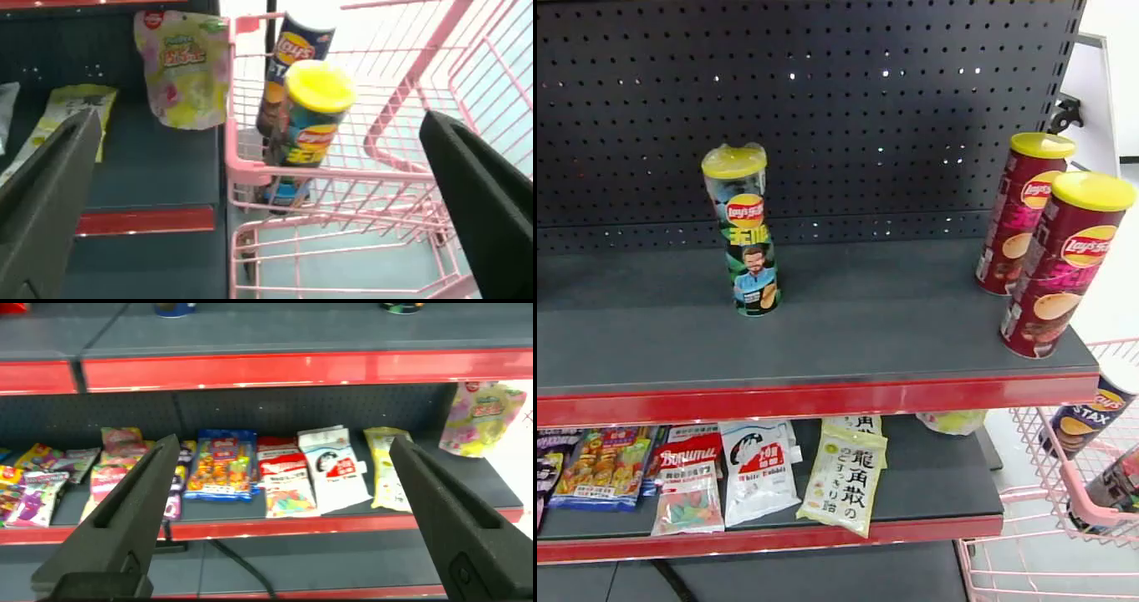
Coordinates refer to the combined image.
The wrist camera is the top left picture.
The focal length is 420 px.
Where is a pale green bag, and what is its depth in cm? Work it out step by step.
Pixel: (184, 69)
Edges: (180, 11), (180, 129)
Apparent span = 129 - 11 = 118 px
Physical span: about 20.2 cm
Distance from the camera = focal length * physical span / apparent span = 420 * 20.2 / 118 = 71.9 cm
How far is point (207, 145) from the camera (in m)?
0.745
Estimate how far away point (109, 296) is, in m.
0.961
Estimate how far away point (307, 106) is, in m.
0.387
